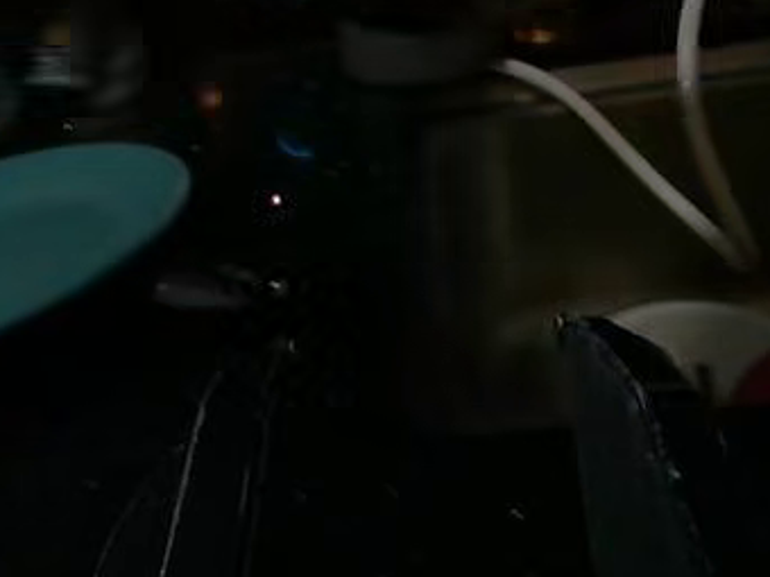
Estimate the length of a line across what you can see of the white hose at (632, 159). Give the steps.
Actual size ≈ 17.7 cm
Edges: (510, 59), (737, 246)
Apparent size = √((737 - 510)² + (246 - 59)²) = 294 px
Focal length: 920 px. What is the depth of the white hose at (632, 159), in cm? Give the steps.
Depth = focal length · actual size / apparent size = 920 · 17.7 / 294 = 55.4 cm
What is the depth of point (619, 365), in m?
0.093
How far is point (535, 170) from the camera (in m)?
0.528
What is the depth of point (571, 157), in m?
0.536
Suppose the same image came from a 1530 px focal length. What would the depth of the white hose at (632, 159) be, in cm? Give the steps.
Depth = focal length · actual size / apparent size = 1530 · 17.7 / 294 = 92.1 cm
